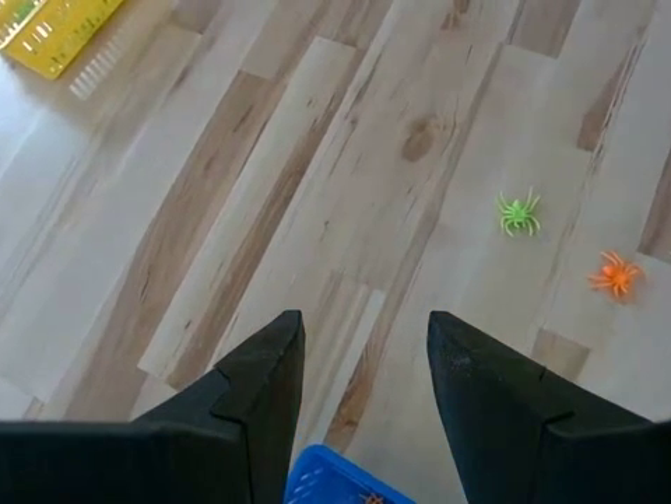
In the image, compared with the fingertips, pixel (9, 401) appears lower.
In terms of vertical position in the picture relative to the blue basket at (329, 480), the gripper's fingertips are further up.
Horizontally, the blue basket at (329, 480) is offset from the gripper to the left.
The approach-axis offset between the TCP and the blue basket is 0.107m.
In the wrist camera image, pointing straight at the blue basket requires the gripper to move down.
